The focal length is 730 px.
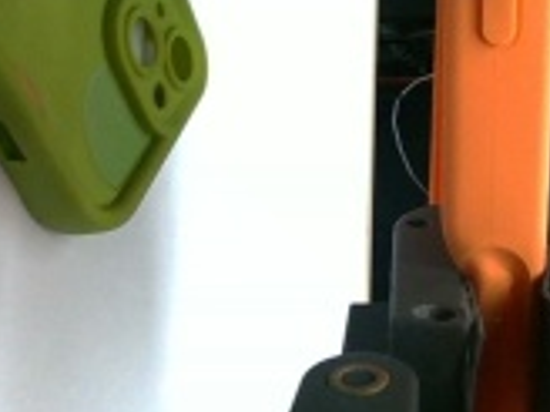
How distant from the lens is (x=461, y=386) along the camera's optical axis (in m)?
0.071

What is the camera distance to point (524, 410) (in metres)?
0.081

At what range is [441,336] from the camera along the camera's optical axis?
69 millimetres

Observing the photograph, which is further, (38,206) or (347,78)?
(347,78)

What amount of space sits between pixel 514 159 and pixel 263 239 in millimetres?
226

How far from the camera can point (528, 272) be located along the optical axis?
78 millimetres

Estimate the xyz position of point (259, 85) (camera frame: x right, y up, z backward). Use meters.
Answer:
(-0.005, 0.048, -0.296)

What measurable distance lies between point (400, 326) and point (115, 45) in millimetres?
128

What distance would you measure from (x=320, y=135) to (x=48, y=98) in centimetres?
21.9

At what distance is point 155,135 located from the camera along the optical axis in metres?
0.197

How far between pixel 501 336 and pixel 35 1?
11.9 cm

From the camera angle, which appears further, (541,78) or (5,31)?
(5,31)

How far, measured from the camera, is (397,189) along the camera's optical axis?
4.950ft

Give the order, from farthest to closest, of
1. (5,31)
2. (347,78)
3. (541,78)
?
(347,78), (5,31), (541,78)

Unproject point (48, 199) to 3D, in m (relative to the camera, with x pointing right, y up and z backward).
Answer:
(-0.047, 0.001, -0.166)

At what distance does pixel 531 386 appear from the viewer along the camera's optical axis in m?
0.079

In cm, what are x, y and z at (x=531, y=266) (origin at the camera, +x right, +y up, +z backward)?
(2.9, -0.7, -7.8)

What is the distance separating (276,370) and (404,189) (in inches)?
48.25

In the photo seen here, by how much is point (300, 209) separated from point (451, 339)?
271mm

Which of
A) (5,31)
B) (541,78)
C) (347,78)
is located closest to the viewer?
(541,78)

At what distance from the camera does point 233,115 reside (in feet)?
0.896

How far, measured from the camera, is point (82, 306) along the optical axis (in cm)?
19.0
